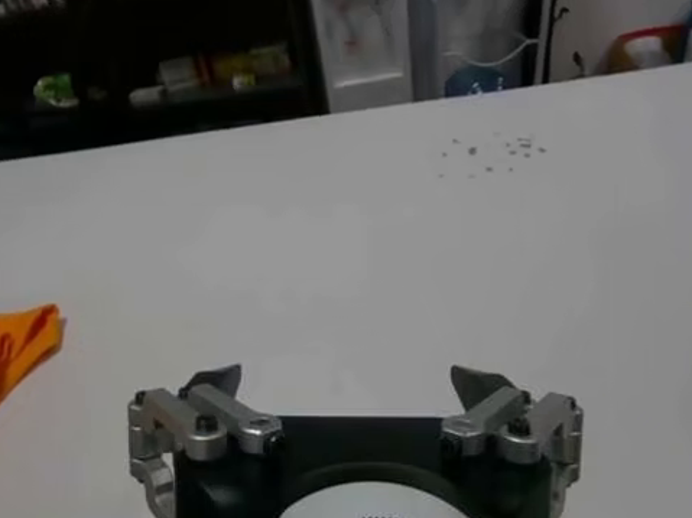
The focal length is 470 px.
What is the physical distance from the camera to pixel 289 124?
643 millimetres

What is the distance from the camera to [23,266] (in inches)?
18.86

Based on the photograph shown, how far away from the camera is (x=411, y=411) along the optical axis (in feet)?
0.96

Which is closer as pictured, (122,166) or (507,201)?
(507,201)

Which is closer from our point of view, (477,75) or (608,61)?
(477,75)

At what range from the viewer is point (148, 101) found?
1805 mm

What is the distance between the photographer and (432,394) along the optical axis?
0.986 feet

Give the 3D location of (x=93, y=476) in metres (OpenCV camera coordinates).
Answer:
(-0.159, 0.137, 0.287)

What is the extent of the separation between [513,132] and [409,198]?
0.17 metres

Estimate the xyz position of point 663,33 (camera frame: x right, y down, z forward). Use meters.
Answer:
(1.221, -0.867, 1.865)

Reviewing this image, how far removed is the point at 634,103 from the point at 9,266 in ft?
2.33

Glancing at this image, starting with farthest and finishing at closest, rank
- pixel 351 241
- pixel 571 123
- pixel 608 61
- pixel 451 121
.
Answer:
pixel 608 61 > pixel 451 121 > pixel 571 123 > pixel 351 241

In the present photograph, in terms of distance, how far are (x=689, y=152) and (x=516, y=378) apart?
320 millimetres

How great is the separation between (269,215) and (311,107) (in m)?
1.44

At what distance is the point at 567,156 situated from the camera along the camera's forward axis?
0.48m

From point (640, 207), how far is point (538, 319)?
6.36 inches

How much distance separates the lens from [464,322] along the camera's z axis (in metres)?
0.34

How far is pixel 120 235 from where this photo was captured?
495 millimetres

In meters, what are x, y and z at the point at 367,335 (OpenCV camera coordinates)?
(0.015, 0.055, 0.345)

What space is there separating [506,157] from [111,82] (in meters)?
1.28

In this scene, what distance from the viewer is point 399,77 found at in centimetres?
163.8

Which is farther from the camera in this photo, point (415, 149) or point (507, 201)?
point (415, 149)

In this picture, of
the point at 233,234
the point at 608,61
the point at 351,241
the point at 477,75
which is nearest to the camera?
the point at 351,241
